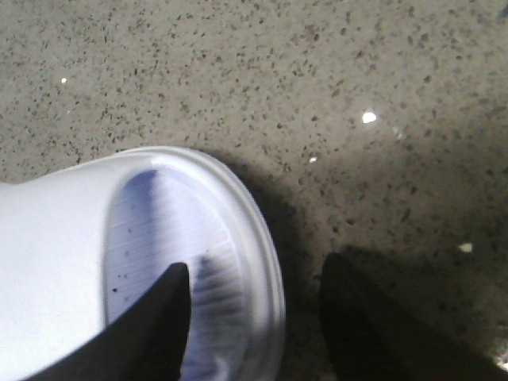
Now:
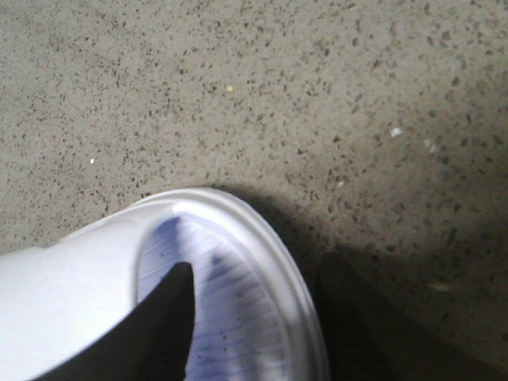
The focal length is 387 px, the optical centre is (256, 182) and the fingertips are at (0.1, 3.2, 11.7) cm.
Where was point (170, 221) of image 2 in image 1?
[146, 173]
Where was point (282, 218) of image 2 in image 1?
[255, 186]
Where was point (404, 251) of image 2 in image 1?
[362, 224]
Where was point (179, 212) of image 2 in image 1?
[158, 164]
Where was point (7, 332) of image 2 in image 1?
out of view
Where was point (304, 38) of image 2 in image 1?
[297, 21]
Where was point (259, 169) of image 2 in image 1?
[238, 138]
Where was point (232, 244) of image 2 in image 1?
[208, 201]
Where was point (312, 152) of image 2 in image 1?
[290, 128]
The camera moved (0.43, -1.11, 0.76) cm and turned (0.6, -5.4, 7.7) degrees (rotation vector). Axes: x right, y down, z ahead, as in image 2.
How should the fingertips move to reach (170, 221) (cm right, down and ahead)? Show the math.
Match in image 1: (146, 173)
Lens distortion: small
With the camera's turn undone = (146, 173) rotated by (-0.6, 5.4, -7.7) degrees = (184, 189)
Parallax in y = 189 - 221 = -32 px
Pixels from centre = 189 - 182 = 7 px
Depth = (focal length * move down - pixels from centre * move ahead) / parallax = (387 * (-1.11) - 7 * 0.76) / (-32) = (-429.57 - 5.32) / (-32) = -434.89 / (-32) = 13.6 cm
Right of the camera = (x - centre x) * depth / focal length = (170 - 256) * 13.6 / 387 = -3.0 cm
Down from the camera = (y - centre y) * depth / focal length = (221 - 182) * 13.6 / 387 = 1.4 cm
From the fingertips = (right, down, depth) - fingertips = (-3.0, 1.4, 13.6) - (0.1, 3.2, 11.7) = (-3.1, -1.8, 1.9) cm
Would closing now pinch that exact spot? no
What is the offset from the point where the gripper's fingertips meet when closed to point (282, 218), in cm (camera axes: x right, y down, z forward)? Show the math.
Match in image 1: (255, 186)
Lens distortion: small
With the camera's turn undone = (255, 186) rotated by (-0.6, 5.4, -7.7) degrees = (292, 188)
Parallax in y = 188 - 218 = -30 px
Pixels from centre = 188 - 182 = 6 px
Depth = (focal length * move down - pixels from centre * move ahead) / parallax = (387 * (-1.11) - 6 * 0.76) / (-30) = (-429.57 - 4.56) / (-30) = -434.13 / (-30) = 14.5 cm
Right of the camera = (x - centre x) * depth / focal length = (282 - 256) * 14.5 / 387 = 1.0 cm
Down from the camera = (y - centre y) * depth / focal length = (218 - 182) * 14.5 / 387 = 1.3 cm
From the fingertips = (right, down, depth) - fingertips = (1.0, 1.3, 14.5) - (0.1, 3.2, 11.7) = (0.9, -1.9, 2.8) cm
Would closing now pinch that exact spot? no
